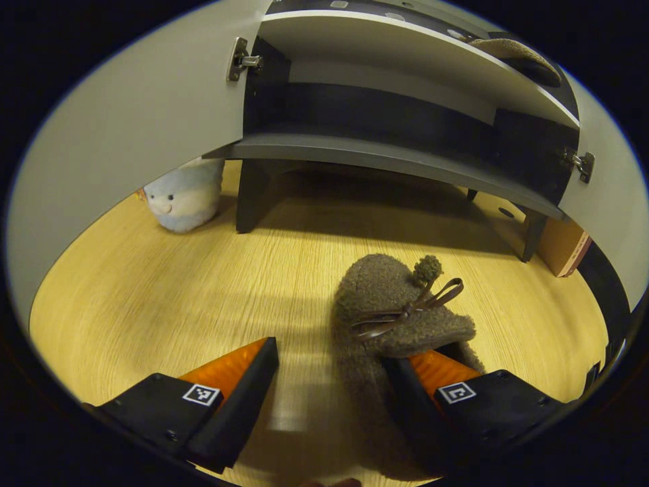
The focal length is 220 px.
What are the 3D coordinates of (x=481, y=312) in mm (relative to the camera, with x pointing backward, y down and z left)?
(-166, 79, -158)

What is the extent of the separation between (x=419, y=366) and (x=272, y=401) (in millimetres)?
96

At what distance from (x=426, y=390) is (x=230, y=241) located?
235mm

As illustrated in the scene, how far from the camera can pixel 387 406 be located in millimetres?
94

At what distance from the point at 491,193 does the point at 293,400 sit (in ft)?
0.877

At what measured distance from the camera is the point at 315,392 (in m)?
0.111

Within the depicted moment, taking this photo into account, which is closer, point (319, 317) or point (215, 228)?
point (319, 317)

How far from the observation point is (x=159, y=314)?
141mm

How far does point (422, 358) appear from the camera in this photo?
0.320 feet

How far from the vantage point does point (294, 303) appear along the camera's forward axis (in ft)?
0.561

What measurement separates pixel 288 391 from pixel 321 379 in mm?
25

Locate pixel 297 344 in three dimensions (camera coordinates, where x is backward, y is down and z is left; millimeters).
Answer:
(-141, 83, 20)

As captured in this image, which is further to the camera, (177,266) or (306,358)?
(177,266)

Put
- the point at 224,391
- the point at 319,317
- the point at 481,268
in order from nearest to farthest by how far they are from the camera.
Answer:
the point at 224,391 < the point at 319,317 < the point at 481,268

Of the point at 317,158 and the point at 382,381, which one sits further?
the point at 317,158

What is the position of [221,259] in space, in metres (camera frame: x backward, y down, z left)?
(-0.205, 0.018, 0.106)

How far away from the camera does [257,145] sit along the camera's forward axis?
0.165m

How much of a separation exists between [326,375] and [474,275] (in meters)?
0.205

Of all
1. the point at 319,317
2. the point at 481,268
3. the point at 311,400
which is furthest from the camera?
the point at 481,268

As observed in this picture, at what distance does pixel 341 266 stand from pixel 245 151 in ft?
0.502

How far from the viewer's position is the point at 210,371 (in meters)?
0.081

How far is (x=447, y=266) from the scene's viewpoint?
219 mm

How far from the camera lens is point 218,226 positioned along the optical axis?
250 millimetres
